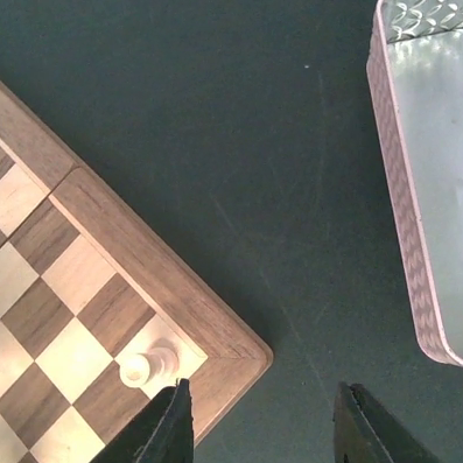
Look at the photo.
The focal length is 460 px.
How much do the fingers need to go left or right to get in line with the board near <25, 281>?

Left 12.1 cm.

From the tips of the fingers, how far forward along the approach axis is the board near <25, 281>?

About 13.1 cm.

